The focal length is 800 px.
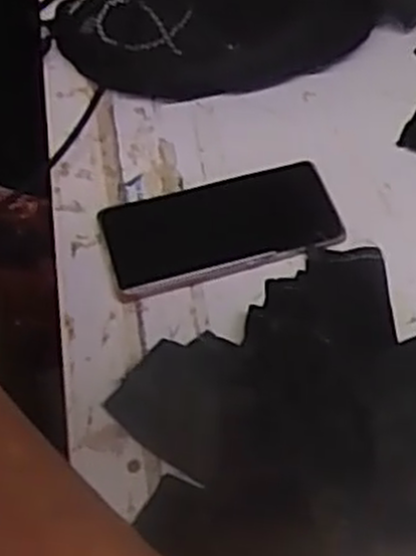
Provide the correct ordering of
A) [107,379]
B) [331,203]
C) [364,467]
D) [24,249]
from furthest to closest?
[24,249] → [331,203] → [107,379] → [364,467]

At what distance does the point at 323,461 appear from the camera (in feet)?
1.444

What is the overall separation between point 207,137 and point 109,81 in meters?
0.094

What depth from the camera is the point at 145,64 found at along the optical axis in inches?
25.04

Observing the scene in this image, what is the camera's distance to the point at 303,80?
0.651m

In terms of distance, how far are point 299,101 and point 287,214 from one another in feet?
0.409

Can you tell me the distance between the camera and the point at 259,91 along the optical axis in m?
0.649

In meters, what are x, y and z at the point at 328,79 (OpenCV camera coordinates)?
(0.099, -0.162, 0.654)

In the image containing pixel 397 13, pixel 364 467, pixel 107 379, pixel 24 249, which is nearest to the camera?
pixel 364 467

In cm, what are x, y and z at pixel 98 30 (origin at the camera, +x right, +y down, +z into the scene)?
(-8.4, -19.3, 63.6)

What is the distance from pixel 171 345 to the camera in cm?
51.4

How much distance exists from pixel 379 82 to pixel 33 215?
3.214 ft

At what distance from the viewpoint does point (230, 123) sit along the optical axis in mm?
638

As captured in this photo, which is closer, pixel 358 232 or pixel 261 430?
pixel 261 430

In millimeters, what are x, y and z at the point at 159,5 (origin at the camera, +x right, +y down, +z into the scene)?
(-38, -214, 637)

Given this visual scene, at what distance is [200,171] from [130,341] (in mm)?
149

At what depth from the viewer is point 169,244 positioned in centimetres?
55.6

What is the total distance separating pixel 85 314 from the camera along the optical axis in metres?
0.538

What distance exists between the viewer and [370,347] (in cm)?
49.1

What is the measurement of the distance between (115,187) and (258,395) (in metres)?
0.215

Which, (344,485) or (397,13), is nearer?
(344,485)

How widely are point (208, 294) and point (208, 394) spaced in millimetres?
91

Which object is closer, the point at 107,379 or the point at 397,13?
the point at 107,379
